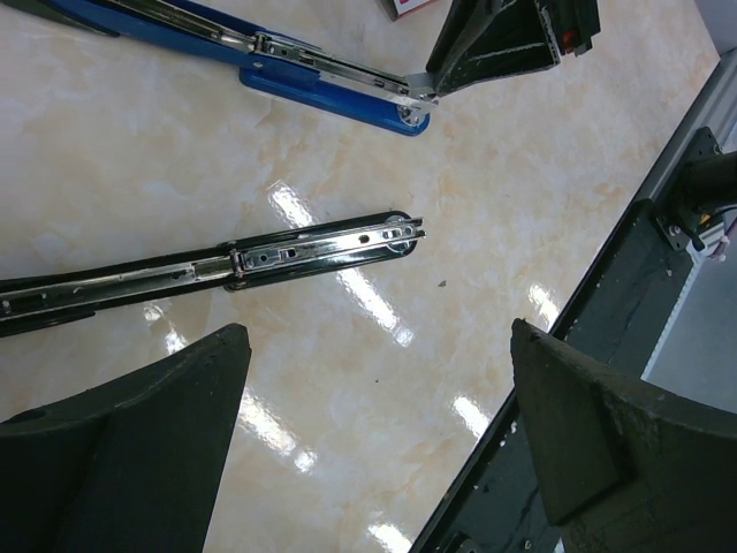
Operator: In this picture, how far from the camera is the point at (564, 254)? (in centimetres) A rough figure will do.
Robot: 45 cm
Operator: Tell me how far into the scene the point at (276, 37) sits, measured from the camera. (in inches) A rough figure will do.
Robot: 11 in
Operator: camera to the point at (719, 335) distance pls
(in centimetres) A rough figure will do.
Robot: 58 cm
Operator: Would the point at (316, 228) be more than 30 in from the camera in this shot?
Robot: no
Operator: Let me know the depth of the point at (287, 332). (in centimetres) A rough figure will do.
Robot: 31 cm
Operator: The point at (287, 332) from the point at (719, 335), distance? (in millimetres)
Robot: 583 mm
